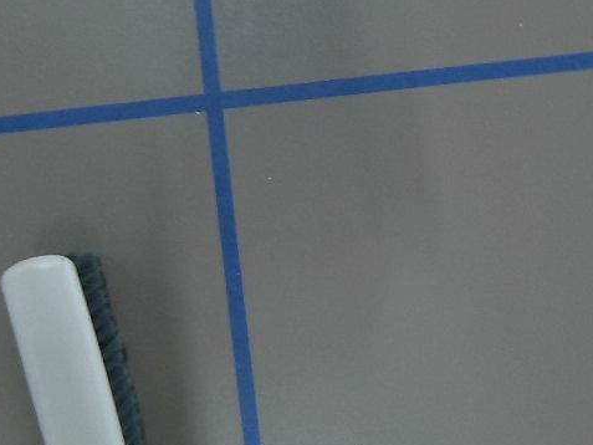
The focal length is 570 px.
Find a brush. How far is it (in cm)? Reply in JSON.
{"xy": [70, 343], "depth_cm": 30.6}
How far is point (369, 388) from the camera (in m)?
0.34
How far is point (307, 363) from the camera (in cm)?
34.2
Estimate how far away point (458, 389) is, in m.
0.34
